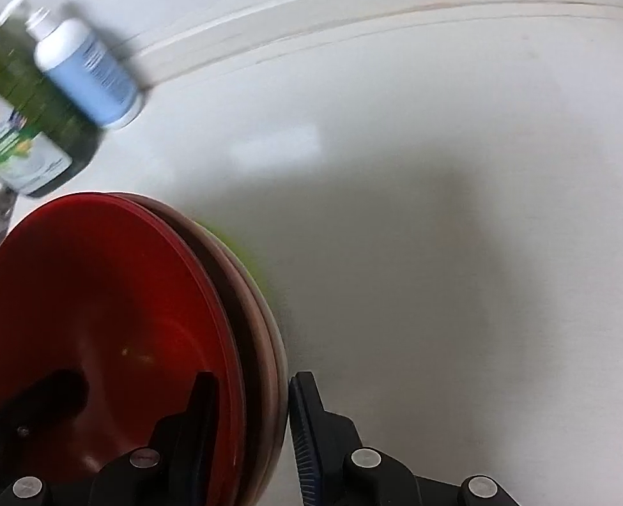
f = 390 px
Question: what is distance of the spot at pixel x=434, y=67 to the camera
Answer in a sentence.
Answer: From where the picture was taken, the spot at pixel x=434, y=67 is about 31.2 centimeters away.

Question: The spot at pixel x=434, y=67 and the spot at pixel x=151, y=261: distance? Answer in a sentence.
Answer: The distance from the spot at pixel x=434, y=67 to the spot at pixel x=151, y=261 is 29.9 centimeters.

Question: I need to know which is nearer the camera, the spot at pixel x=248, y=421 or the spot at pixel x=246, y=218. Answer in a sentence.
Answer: When the spot at pixel x=248, y=421 and the spot at pixel x=246, y=218 are compared by distance to the camera, the closer is the spot at pixel x=248, y=421.

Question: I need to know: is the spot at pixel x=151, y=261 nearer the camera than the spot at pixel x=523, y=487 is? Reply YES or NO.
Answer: YES

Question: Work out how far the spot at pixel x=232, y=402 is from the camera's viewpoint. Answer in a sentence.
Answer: The picture puts the spot at pixel x=232, y=402 at a depth of 8.1 centimeters.

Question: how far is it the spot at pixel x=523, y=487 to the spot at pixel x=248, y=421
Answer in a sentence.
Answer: The real-world distance between the spot at pixel x=523, y=487 and the spot at pixel x=248, y=421 is approximately 18.3 centimeters.

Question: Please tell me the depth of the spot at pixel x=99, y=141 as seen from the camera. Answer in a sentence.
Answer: Along the camera's viewing axis, the spot at pixel x=99, y=141 is 37.6 centimeters out.

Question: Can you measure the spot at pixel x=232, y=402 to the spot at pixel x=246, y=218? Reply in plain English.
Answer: Straight-line distance, the spot at pixel x=232, y=402 to the spot at pixel x=246, y=218: 21.3 centimeters.

